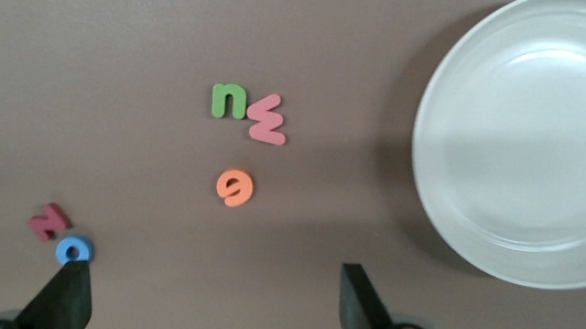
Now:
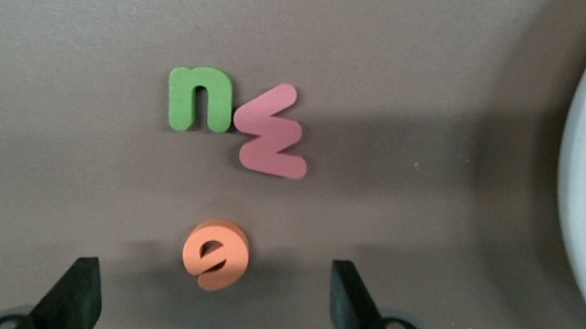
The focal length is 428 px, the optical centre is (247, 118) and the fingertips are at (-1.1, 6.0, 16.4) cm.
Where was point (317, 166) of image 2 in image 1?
[291, 139]
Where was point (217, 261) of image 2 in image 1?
[235, 190]
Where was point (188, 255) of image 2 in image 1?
[219, 186]
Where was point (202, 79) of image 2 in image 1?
[230, 90]
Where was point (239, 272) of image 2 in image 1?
[247, 196]
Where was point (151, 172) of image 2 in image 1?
[199, 140]
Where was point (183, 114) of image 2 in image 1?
[219, 109]
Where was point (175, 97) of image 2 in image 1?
[215, 100]
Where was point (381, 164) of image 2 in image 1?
[326, 139]
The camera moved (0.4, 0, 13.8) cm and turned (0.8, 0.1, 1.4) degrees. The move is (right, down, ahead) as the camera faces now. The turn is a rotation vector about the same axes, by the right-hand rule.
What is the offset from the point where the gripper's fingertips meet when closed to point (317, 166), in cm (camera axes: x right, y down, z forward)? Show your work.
Same point in image 1: (291, 139)
Lens distortion: small
Without the rotation = (291, 139) rotated by (-0.8, -0.1, -1.4) degrees = (291, 144)
Shift in x = 291 - 317 = -26 px
Pixels from centre = 291 - 247 = 44 px
Depth = (focal length * move right - pixels from centre * move ahead) / shift = (428 * 0.4 - 44 * 13.8) / (-26) = (171.2 - 607.2) / (-26) = -436 / (-26) = 16.8 cm
Right of the camera = (x - centre x) * depth / focal length = (317 - 247) * 16.8 / 428 = 2.7 cm
Down from the camera = (y - centre y) * depth / focal length = (166 - 118) * 16.8 / 428 = 1.9 cm
Offset = (right, down, depth) - fingertips = (2.7, 1.9, 16.8) - (-1.1, 6.0, 16.4) = (3.8, -4.1, 0.4) cm
Is that point where the fingertips would close? no
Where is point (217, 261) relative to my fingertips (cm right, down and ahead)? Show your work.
Same point in image 1: (235, 190)
Lens distortion: small
Without the rotation = (235, 190) rotated by (-0.8, -0.1, -1.4) degrees = (236, 196)
Shift in y = 196 - 261 = -65 px
Pixels from centre = 196 - 118 = 78 px
Depth = (focal length * move down - pixels from centre * move ahead) / shift = (428 * 0 - 78 * 13.8) / (-65) = (0 - 1076.4) / (-65) = -1076.4 / (-65) = 16.6 cm
Right of the camera = (x - centre x) * depth / focal length = (217 - 247) * 16.6 / 428 = -1.2 cm
Down from the camera = (y - centre y) * depth / focal length = (261 - 118) * 16.6 / 428 = 5.5 cm
Offset = (right, down, depth) - fingertips = (-1.2, 5.5, 16.6) - (-1.1, 6.0, 16.4) = (-0.1, -0.5, 0.2) cm
Is that point where the fingertips would close? yes
